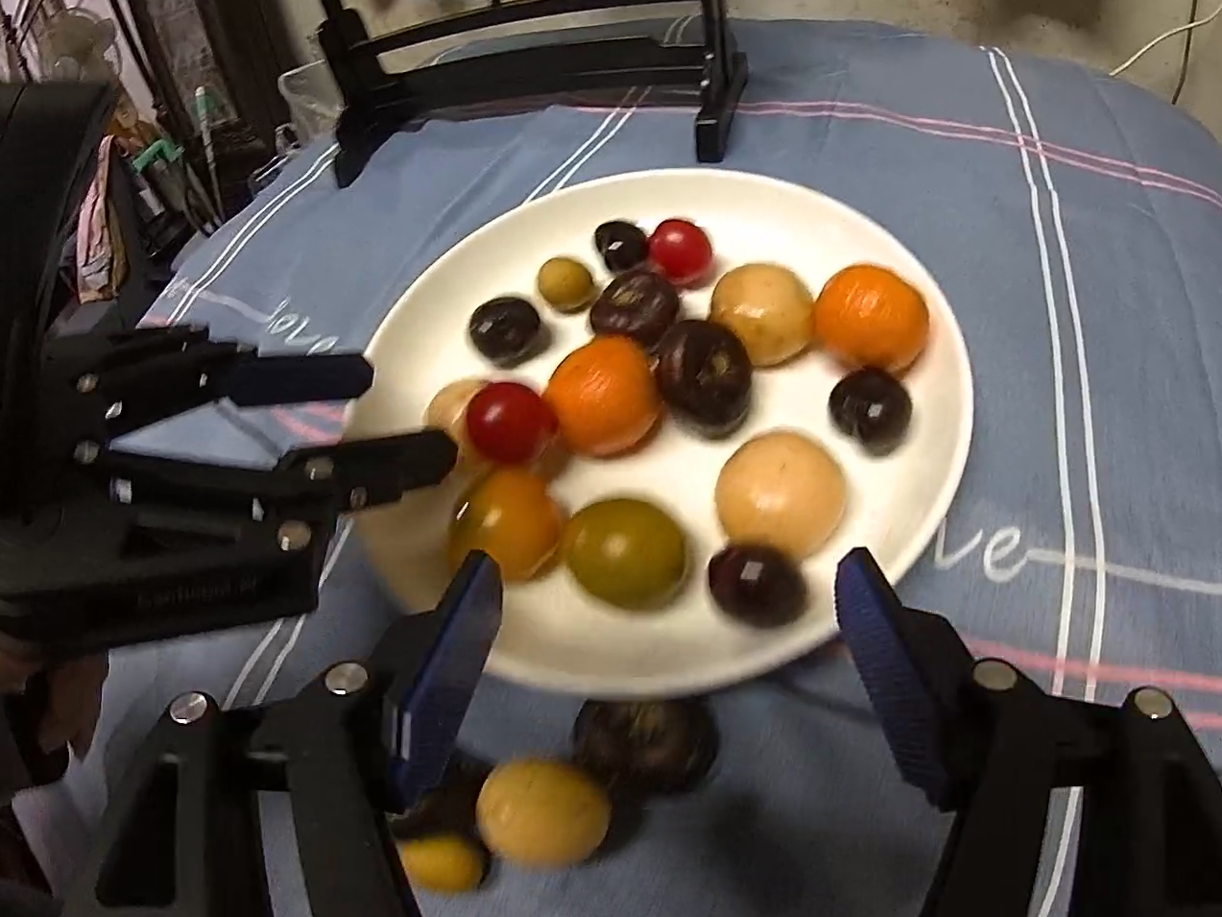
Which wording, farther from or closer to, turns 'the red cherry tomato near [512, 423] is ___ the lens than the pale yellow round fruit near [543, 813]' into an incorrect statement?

closer to

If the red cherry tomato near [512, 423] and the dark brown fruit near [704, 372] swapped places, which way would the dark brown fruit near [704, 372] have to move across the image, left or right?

left

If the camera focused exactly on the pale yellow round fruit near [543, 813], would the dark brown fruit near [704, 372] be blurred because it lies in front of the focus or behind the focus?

behind the focus

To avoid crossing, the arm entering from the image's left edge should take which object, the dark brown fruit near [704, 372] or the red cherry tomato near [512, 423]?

the red cherry tomato

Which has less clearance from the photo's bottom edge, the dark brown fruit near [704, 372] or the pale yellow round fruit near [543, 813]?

the pale yellow round fruit

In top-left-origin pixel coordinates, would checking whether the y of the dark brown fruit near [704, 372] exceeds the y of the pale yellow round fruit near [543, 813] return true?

no

